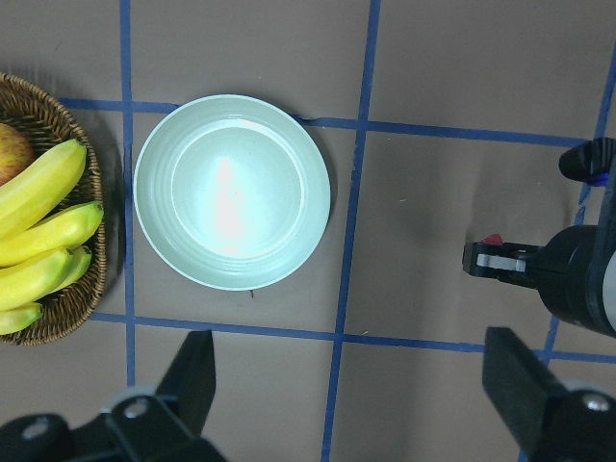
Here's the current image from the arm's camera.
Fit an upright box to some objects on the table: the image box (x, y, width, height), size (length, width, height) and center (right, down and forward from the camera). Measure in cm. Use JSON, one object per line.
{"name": "light green plate", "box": [134, 95, 196, 195], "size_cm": [19.0, 18.9, 2.4], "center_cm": [-7.6, -3.7, 46.2]}

